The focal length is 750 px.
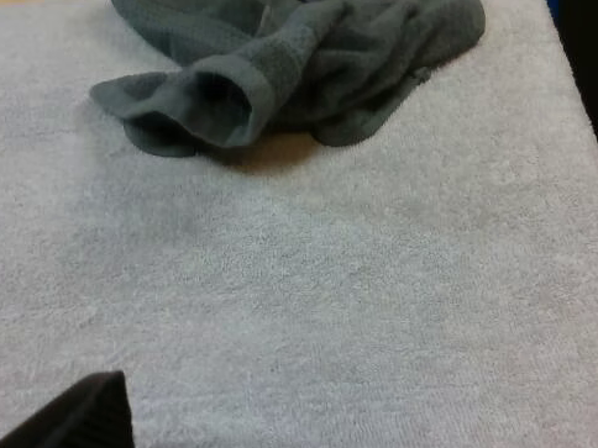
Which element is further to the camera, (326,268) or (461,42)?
(461,42)

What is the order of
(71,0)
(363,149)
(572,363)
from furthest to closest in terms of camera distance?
(71,0), (363,149), (572,363)

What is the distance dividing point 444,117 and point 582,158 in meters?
0.097

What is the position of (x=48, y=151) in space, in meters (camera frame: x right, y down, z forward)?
(-0.175, -0.051, 0.543)

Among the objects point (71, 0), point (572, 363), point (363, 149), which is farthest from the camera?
point (71, 0)

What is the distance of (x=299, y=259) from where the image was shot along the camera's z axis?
44.4 centimetres

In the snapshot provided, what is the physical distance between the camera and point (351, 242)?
45.0 cm

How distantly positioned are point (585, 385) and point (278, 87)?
0.249 metres

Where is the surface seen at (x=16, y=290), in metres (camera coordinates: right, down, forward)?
(-0.165, 0.039, 0.449)

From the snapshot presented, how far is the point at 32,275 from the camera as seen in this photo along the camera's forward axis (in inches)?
18.00

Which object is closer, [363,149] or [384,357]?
[384,357]

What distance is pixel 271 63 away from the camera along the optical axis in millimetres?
473

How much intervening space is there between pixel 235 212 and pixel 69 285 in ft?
0.354

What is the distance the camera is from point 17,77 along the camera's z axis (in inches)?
24.05

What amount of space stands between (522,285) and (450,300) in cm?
4.1

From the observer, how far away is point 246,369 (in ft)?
1.288

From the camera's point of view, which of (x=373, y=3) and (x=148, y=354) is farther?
(x=373, y=3)

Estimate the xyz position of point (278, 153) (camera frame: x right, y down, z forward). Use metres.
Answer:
(-0.014, -0.048, 0.514)

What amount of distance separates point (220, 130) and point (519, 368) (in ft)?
0.794

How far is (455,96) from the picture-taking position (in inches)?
21.08

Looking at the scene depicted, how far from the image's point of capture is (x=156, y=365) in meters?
0.401

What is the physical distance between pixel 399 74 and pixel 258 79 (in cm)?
11.5

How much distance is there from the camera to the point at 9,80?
608mm
